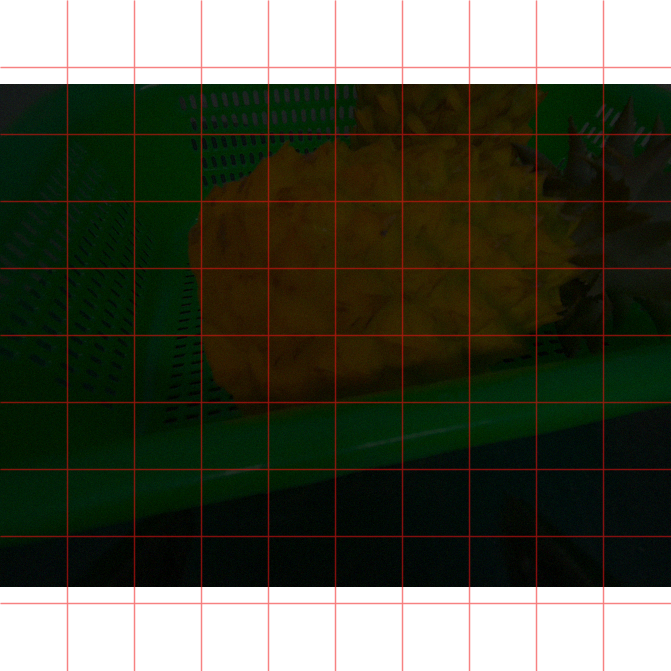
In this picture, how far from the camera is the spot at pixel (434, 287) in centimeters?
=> approximately 9.6 cm
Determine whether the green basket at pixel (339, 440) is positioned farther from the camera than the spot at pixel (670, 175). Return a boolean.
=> false
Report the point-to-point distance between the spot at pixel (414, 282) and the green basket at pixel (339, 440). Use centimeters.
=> approximately 4.9 cm
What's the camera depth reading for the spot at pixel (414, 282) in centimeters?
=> approximately 9.4 cm
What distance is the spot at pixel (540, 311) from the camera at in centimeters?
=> approximately 11.0 cm
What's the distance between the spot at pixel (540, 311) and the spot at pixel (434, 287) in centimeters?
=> approximately 4.6 cm
